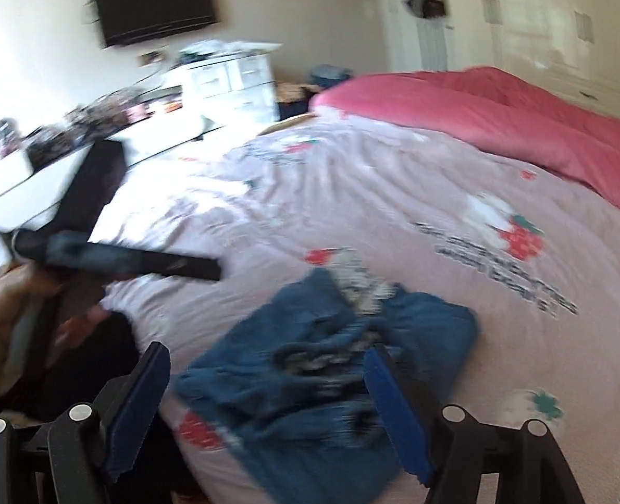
Depth order question: does the spot at (518, 203) come after the spot at (34, 166) going away from the camera? True or false?
False.
Depth order question: does the spot at (73, 491) come after the spot at (281, 41) going away from the camera? True or false?
False.
Depth order question: does the spot at (390, 392) come after the spot at (483, 320) going away from the camera? True or false?
False.
Let me know whether the spot at (424, 348) is farther from the camera than 100 mm. True or false?
True.
